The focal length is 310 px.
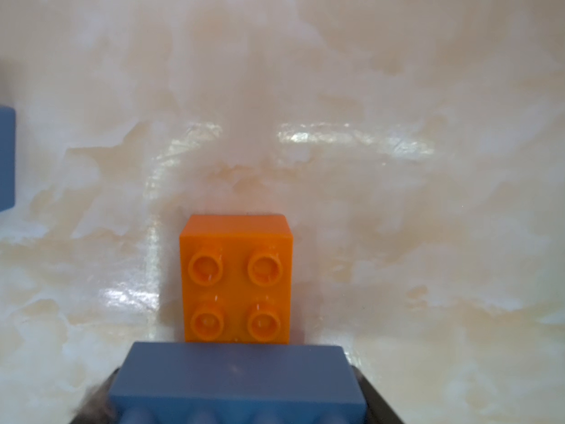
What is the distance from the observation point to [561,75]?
0.10 meters

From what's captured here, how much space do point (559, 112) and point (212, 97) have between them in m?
0.10

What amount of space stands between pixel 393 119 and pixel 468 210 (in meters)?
0.04

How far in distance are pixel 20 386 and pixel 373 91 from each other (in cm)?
15.2

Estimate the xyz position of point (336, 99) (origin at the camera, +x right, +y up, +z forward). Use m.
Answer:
(0.014, 0.029, 0.091)

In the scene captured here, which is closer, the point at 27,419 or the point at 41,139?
the point at 41,139

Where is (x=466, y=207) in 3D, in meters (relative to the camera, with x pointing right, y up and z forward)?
(0.054, 0.001, 0.104)

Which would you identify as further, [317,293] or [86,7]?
[317,293]

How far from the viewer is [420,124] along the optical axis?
3.78 inches

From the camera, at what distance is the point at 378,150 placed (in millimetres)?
96

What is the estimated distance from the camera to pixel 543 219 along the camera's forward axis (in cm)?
10.8

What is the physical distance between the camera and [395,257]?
0.344 ft

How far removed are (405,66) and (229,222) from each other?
63 mm

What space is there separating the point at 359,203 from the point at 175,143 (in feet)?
0.19

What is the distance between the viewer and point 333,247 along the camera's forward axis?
10.1 cm

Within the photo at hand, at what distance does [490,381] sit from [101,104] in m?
0.15

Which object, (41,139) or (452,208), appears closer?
(41,139)

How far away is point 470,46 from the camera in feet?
0.30

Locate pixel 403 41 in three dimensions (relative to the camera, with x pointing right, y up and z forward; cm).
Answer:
(3.1, 4.3, 9.0)

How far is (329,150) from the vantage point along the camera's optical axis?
9.4 cm

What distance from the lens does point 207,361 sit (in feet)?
0.26
